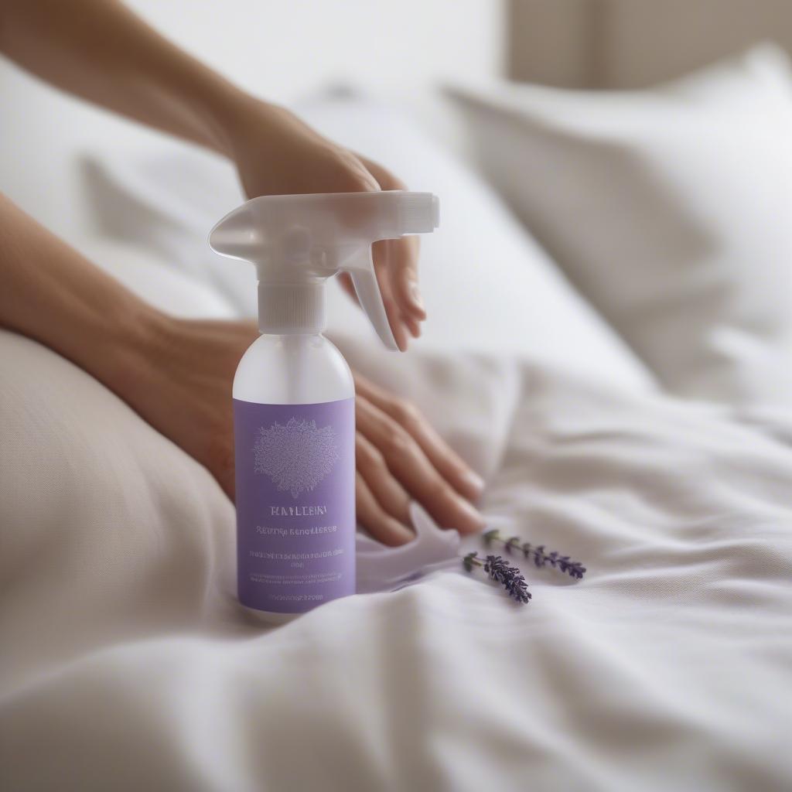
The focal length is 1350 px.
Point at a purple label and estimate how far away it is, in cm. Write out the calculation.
Position in the image: (295, 503)
Edges: (294, 612), (295, 404)
Apparent span = √((295 - 294)² + (612 - 404)²) = 208 px
Real span ≈ 9.8 cm
Depth = focal length × real span / apparent span = 1350 × 9.8 / 208 = 63.6 cm
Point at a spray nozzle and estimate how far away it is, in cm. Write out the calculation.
Position in the image: (320, 250)
Edges: (216, 252), (438, 222)
Apparent span = √((438 - 216)² + (252 - 222)²) = 224 px
Real span ≈ 10.7 cm
Depth = focal length × real span / apparent span = 1350 × 10.7 / 224 = 64.5 cm
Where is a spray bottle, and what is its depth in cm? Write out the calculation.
Position in the image: (304, 387)
Edges: (278, 622), (323, 194)
Apparent span = √((323 - 278)² + (622 - 194)²) = 430 px
Real span ≈ 20.4 cm
Depth = focal length × real span / apparent span = 1350 × 20.4 / 430 = 64.0 cm
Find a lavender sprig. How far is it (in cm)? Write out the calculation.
Position in the image: (537, 554)
Edges: (484, 534), (585, 572)
Apparent span = √((585 - 484)² + (572 - 534)²) = 108 px
Real span ≈ 5.5 cm
Depth = focal length × real span / apparent span = 1350 × 5.5 / 108 = 68.8 cm
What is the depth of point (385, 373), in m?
0.83
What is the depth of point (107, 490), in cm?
62.2
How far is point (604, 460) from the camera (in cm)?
78.3
